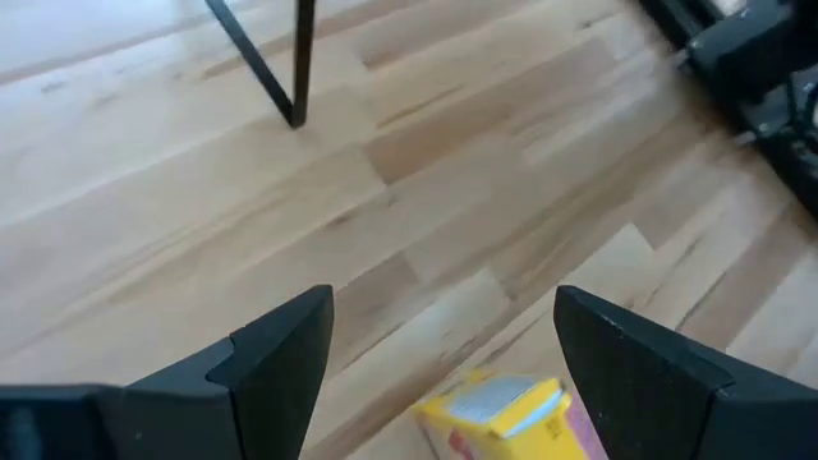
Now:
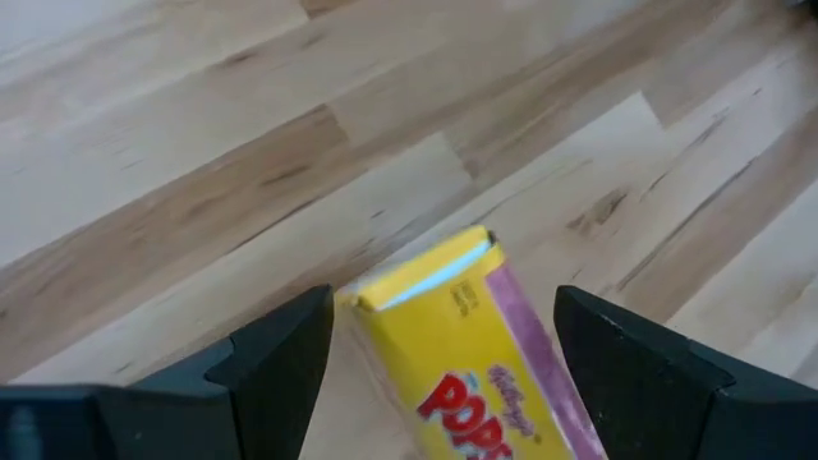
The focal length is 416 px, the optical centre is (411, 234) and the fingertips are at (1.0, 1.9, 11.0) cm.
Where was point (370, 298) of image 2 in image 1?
[496, 430]
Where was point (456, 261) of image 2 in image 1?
[543, 404]
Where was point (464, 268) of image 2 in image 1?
[550, 410]
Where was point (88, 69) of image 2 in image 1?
[236, 237]
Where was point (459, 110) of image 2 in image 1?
[500, 247]
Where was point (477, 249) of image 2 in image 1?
[555, 395]
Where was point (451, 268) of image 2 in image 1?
[541, 410]
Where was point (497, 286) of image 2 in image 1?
[571, 418]
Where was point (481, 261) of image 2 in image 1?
[559, 404]
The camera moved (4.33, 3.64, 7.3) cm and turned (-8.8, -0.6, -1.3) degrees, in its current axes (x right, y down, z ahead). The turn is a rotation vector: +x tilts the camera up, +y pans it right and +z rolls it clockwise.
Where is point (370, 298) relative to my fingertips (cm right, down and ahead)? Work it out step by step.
In image 1: (496, 430)
Lens distortion: small
Corrected for the turn = (496, 430) rotated by (8.8, 0.6, 1.3) degrees = (492, 359)
Shift in x = 492 - 370 = 122 px
Pixels from centre = 492 - 411 = 81 px
Depth = (focal length * move right - pixels from centre * move ahead) / shift = (416 * 4.33 - 81 * 7.3) / 122 = (1801.28 - 591.3) / 122 = 1209.98 / 122 = 9.9 cm
Right of the camera = (x - centre x) * depth / focal length = (370 - 411) * 9.9 / 416 = -1.0 cm
Down from the camera = (y - centre y) * depth / focal length = (298 - 234) * 9.9 / 416 = 1.5 cm
From the fingertips = (right, down, depth) - fingertips = (-1.0, 1.5, 9.9) - (1.0, 1.9, 11.0) = (-2.0, -0.4, -1.1) cm
If I closed now, would that point be between the fingertips? maybe
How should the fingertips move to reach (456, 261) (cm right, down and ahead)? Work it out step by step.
In image 1: (543, 404)
Lens distortion: small
Corrected for the turn = (543, 404) rotated by (8.8, 0.6, 1.3) degrees = (538, 337)
Shift in x = 538 - 456 = 82 px
Pixels from centre = 538 - 411 = 127 px
Depth = (focal length * move right - pixels from centre * move ahead) / shift = (416 * 4.33 - 127 * 7.3) / 82 = (1801.28 - 927.1) / 82 = 874.18 / 82 = 10.7 cm
Right of the camera = (x - centre x) * depth / focal length = (456 - 411) * 10.7 / 416 = 1.2 cm
Down from the camera = (y - centre y) * depth / focal length = (261 - 234) * 10.7 / 416 = 0.7 cm
From the fingertips = (right, down, depth) - fingertips = (1.2, 0.7, 10.7) - (1.0, 1.9, 11.0) = (0.2, -1.2, -0.3) cm
If I closed now, would that point be between the fingertips? maybe
